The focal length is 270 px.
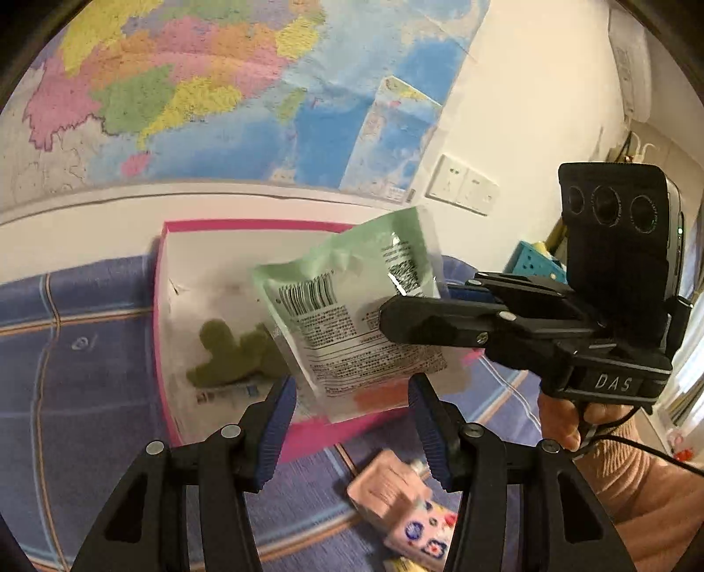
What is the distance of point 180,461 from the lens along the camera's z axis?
0.205 feet

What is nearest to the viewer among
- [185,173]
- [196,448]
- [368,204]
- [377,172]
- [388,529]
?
[196,448]

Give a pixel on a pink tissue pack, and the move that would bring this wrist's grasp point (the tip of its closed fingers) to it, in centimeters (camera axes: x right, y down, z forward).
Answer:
(409,506), offset (4.8, 13.3, 5.1)

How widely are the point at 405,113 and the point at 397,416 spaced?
407mm

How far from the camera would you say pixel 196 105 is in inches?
7.28

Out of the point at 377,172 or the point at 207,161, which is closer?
the point at 207,161

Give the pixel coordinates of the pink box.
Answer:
(165, 273)

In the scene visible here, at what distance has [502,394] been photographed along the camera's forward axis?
0.372 m

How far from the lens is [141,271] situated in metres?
0.251

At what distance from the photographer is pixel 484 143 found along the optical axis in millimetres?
416

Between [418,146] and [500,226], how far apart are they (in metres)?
0.427

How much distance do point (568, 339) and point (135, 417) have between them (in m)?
0.316

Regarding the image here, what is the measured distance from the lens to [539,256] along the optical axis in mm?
749

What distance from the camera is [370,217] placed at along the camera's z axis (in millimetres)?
427

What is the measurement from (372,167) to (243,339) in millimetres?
298

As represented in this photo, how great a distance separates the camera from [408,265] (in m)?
0.108

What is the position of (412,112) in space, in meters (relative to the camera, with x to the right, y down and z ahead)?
(0.086, -0.288, 0.314)

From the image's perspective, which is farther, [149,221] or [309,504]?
[149,221]

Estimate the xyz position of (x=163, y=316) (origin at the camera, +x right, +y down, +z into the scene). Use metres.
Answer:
(-0.170, 0.006, 0.200)
